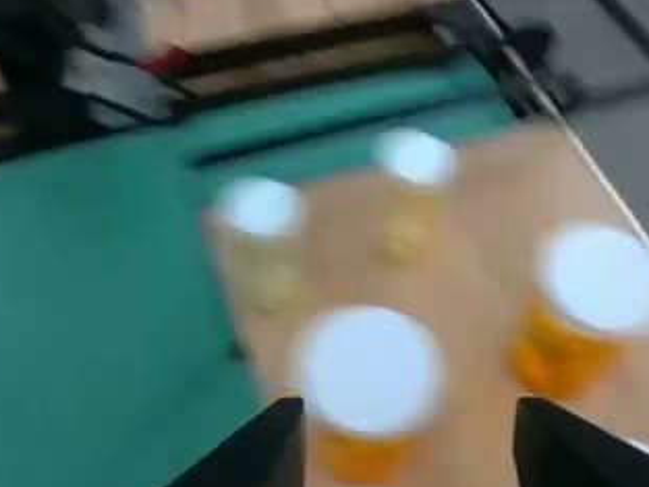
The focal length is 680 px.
Q: 30 millimetres wide hole, the white round cap seen at 370,365 pass or not
A: No.
Q: Which has the larger depth value, the small bottle seen at 419,160 or the white round cap seen at 370,365?
A: The small bottle.
